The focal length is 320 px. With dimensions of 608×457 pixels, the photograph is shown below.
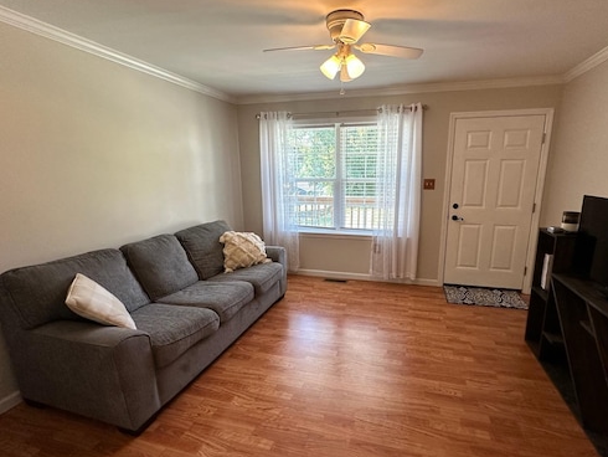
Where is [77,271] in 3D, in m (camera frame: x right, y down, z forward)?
(-1.50, 0.29, 2.22)

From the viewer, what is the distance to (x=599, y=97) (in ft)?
8.03

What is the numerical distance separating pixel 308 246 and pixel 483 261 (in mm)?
2221

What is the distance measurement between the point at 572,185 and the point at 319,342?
276 centimetres

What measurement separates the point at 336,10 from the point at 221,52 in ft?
3.81

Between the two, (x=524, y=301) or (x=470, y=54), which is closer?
(x=470, y=54)

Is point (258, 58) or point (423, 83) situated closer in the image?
point (258, 58)

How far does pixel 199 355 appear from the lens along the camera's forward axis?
226cm

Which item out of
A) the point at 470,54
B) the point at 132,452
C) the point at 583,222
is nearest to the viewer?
the point at 132,452

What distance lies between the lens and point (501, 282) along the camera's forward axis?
3582 mm

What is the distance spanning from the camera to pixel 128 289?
2.48 meters

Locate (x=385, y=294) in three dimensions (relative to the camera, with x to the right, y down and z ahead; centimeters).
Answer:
(98, 80, 368)

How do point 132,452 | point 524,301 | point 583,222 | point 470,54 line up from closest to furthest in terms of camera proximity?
point 132,452 < point 583,222 < point 470,54 < point 524,301

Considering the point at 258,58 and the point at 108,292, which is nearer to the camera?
the point at 108,292

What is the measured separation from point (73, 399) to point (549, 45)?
3.97 m

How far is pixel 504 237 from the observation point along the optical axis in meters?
3.49

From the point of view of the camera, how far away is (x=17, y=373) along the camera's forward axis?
2.03 m

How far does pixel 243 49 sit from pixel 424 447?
296 cm

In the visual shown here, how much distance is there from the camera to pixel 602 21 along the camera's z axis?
1.90m

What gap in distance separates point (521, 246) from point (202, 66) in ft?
12.6

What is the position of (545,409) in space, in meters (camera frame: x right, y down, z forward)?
(1.50, 1.13, 1.81)

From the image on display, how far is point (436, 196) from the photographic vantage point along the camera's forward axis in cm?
368

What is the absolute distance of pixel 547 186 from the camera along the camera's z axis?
128 inches
